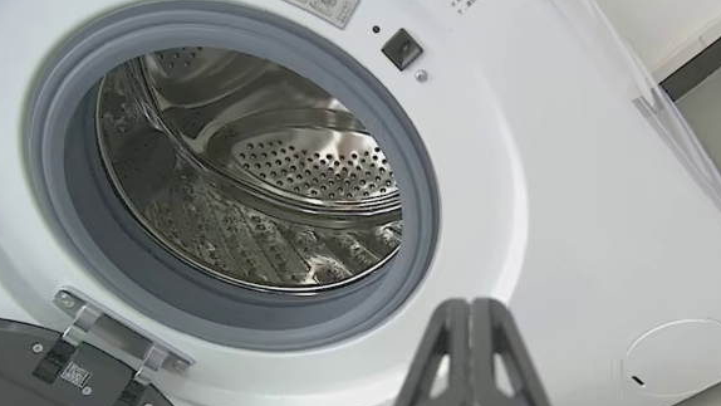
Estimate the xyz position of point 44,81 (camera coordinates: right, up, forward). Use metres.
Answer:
(-0.233, 0.088, 0.519)

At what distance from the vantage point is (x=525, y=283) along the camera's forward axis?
1.750 ft

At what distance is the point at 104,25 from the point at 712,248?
49.8 centimetres

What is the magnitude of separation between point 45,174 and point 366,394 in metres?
0.358

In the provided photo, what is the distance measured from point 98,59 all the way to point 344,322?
304 millimetres

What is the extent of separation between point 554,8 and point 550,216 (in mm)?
162

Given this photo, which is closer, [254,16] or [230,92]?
[254,16]

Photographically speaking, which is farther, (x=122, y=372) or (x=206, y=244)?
(x=206, y=244)

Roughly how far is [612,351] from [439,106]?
296mm

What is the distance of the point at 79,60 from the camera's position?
0.503m

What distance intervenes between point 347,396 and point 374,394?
3.2cm

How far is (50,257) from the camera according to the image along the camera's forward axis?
0.627 m

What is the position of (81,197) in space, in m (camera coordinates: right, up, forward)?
(-0.246, 0.002, 0.603)

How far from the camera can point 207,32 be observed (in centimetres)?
47.5

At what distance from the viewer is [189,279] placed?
2.264 feet

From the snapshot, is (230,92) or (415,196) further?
(230,92)

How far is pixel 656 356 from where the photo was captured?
56.3 centimetres

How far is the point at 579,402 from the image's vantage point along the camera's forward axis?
610 mm

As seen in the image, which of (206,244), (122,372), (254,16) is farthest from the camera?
(206,244)

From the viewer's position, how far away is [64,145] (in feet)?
1.807

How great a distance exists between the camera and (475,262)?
550 millimetres

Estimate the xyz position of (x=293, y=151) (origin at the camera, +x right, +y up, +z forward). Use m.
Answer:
(-0.097, 0.073, 0.963)

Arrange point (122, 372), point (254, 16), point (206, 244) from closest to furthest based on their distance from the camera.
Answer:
point (254, 16), point (122, 372), point (206, 244)
